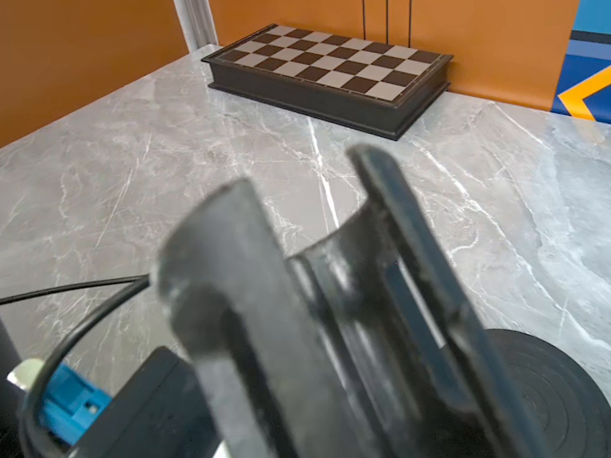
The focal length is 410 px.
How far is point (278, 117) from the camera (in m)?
0.529
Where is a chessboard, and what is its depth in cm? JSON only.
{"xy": [363, 84], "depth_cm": 49.8}
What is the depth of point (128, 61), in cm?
67.2
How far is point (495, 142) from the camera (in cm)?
46.0
